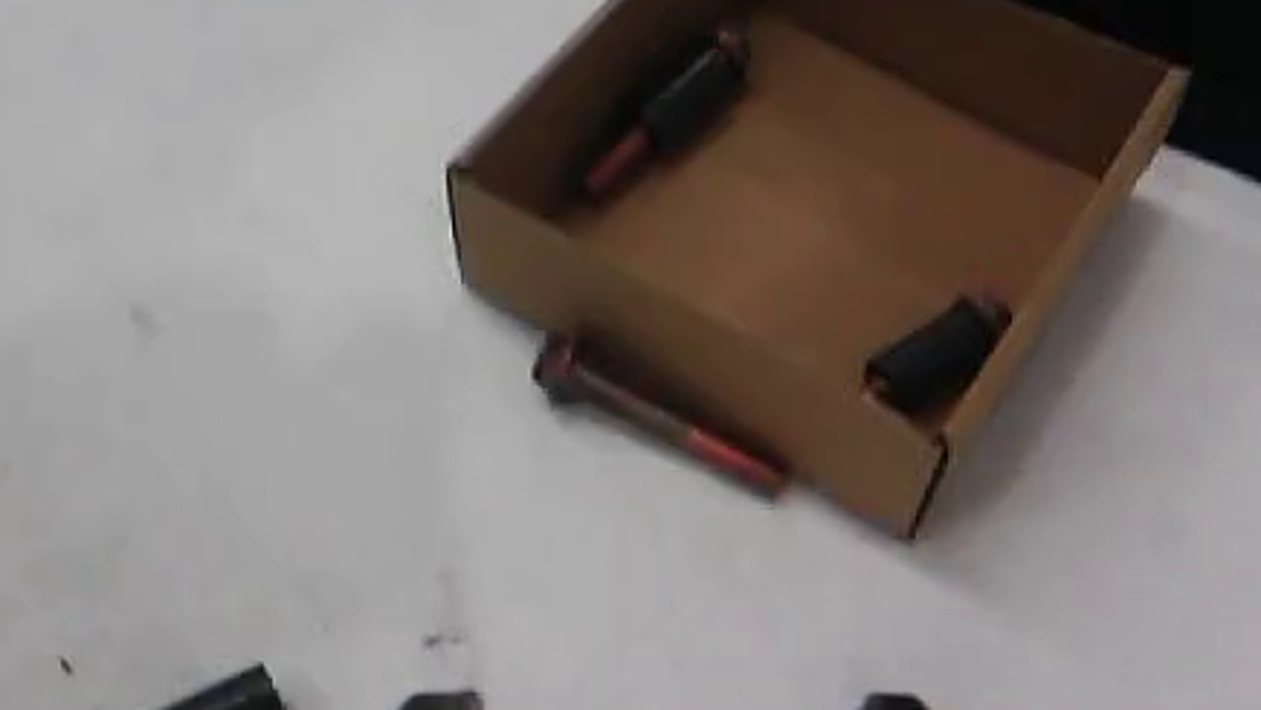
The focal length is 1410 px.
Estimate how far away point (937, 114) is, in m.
0.456
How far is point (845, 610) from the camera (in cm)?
36.8
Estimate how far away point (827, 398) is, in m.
0.348
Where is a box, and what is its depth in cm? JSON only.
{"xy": [931, 143], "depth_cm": 45.0}
